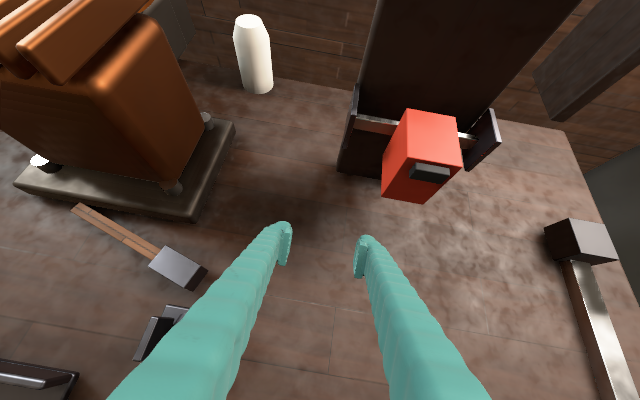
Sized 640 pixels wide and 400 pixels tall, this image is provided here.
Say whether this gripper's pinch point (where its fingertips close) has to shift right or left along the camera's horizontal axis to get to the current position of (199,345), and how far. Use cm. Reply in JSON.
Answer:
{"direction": "left", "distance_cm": 4.1}

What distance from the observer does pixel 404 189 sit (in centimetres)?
40.9

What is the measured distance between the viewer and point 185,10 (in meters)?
0.823

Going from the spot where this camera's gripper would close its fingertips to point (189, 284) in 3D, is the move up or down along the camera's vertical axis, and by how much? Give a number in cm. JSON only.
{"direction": "down", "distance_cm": 10.6}

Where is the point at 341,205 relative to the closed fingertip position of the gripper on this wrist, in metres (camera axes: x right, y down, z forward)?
(0.053, -0.045, 0.335)

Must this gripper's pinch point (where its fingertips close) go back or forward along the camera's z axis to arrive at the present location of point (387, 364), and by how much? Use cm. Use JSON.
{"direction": "back", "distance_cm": 18.2}

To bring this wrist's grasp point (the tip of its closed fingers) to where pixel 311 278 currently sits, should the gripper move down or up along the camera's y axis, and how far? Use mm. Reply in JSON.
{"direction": "down", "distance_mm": 116}

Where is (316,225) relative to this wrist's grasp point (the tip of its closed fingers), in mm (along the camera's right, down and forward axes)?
(-12, 4, 303)

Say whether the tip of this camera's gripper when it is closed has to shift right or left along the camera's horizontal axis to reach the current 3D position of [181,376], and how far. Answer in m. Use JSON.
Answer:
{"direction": "left", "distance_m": 0.039}

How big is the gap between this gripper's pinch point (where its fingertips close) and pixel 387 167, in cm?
21.5

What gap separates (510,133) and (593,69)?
278 mm

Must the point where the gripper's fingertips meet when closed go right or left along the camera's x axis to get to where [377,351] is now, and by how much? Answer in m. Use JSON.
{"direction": "right", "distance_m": 0.112}

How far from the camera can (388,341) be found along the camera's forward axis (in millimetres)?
119

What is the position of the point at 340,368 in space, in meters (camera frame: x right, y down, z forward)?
(0.040, 0.325, 0.469)

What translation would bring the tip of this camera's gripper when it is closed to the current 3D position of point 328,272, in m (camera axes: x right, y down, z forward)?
(0.016, 0.105, 0.253)

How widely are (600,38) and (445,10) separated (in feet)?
2.797

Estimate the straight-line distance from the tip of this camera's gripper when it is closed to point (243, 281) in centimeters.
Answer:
17.5

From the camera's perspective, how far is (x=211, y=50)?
120.9cm

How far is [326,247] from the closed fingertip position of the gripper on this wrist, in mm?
285

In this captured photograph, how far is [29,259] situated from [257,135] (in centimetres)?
56.6
